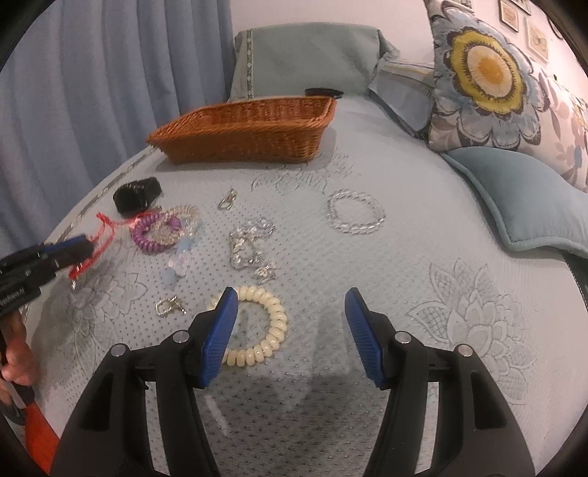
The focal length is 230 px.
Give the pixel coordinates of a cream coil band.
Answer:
(266,328)

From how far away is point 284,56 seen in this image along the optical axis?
0.890 metres

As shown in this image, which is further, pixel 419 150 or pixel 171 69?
pixel 171 69

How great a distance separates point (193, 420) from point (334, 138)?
0.403m

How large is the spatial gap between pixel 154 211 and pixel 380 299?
0.826 ft

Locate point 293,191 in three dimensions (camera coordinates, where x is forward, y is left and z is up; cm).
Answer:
(23.6, 0.0, 5.0)

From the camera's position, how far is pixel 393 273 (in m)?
0.158

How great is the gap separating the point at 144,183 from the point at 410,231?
0.302 metres

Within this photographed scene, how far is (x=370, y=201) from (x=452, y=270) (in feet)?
0.352

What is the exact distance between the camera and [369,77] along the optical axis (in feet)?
2.872

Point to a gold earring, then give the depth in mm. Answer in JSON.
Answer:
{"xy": [167, 306], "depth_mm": 144}

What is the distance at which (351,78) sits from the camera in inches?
35.34

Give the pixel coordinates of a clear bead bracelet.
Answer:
(354, 217)

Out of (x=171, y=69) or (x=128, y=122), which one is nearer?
(x=128, y=122)

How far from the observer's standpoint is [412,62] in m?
0.528

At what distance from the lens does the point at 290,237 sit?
0.187 metres

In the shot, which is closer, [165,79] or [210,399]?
[210,399]

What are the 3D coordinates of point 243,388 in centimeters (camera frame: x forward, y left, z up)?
(10.6, 2.8, -8.5)

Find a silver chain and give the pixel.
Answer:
(246, 246)

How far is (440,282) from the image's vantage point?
0.494 ft

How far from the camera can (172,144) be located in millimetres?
277
